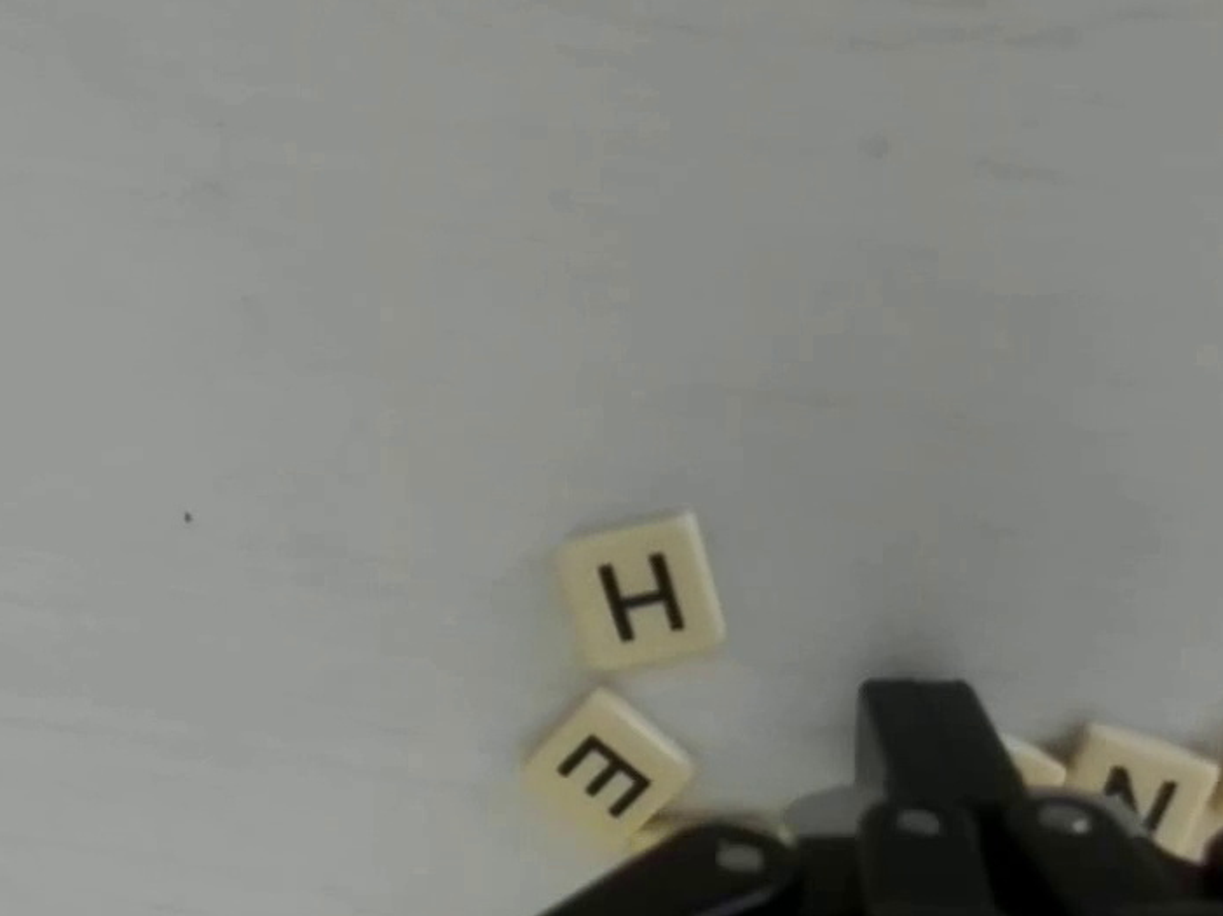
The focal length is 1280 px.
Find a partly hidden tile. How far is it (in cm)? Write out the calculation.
Pixel: (606, 768)
Edges: (560, 725), (650, 815)
Apparent size = sqrt((650 - 560)^2 + (815 - 725)^2) = 127 px
True size: about 1.8 cm
Distance from the camera = focal length * true size / apparent size = 1280 * 1.8 / 127 = 18.1 cm
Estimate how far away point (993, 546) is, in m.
0.165
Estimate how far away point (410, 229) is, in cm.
15.6
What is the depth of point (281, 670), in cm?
18.2
